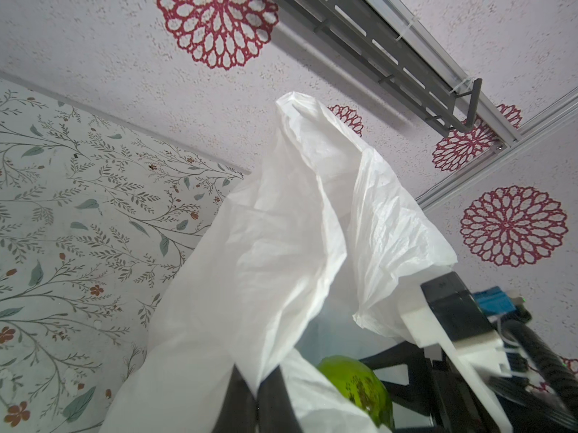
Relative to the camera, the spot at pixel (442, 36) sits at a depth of 20 in.
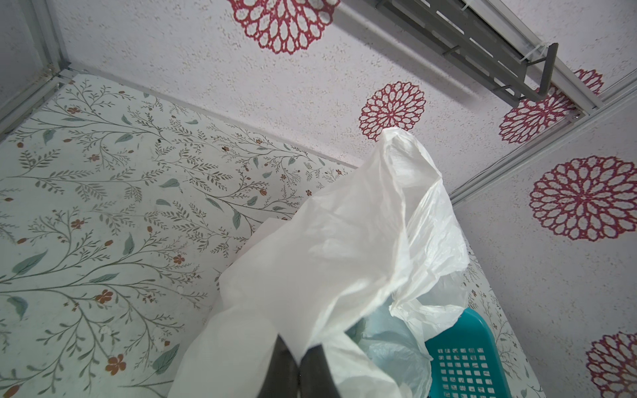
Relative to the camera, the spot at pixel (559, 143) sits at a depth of 25 in.
